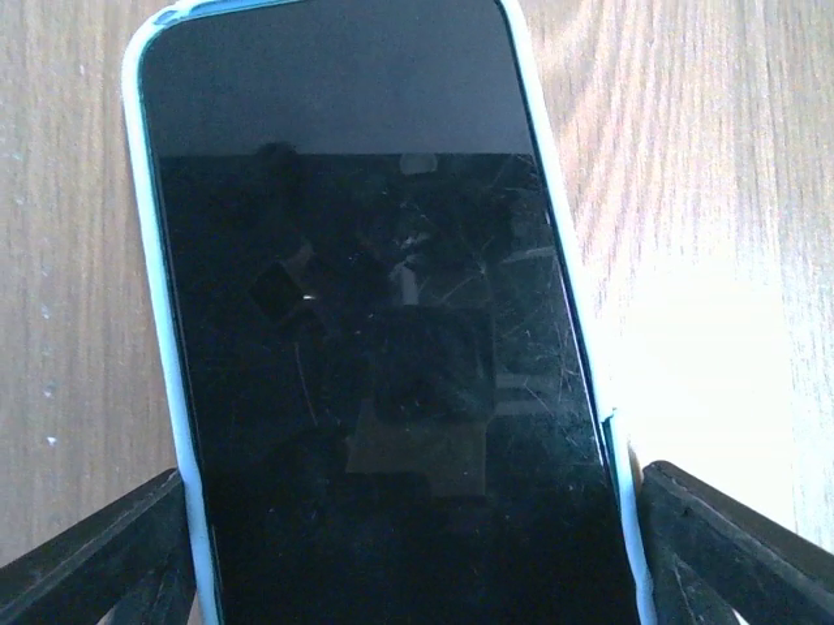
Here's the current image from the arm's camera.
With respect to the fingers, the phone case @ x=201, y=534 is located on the left.
